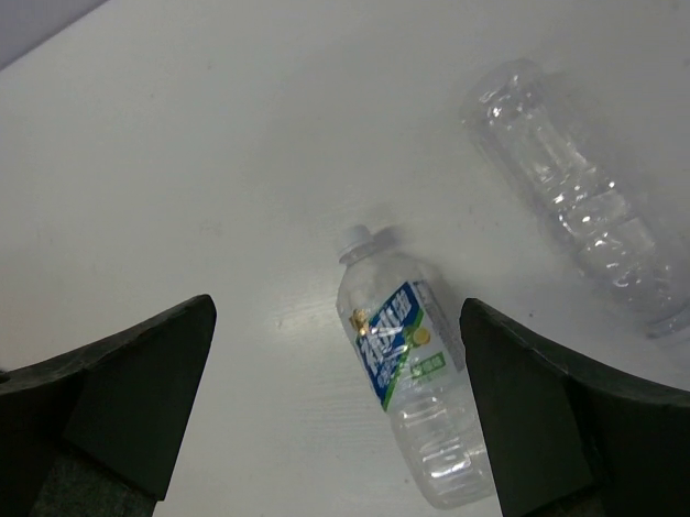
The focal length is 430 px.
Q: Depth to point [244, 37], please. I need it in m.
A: 0.414
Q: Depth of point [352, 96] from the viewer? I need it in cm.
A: 36.3
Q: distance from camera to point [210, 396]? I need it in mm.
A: 413
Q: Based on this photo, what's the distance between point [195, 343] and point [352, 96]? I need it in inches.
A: 11.3
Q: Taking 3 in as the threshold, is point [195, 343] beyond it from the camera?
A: yes
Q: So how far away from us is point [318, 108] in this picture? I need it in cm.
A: 37.6
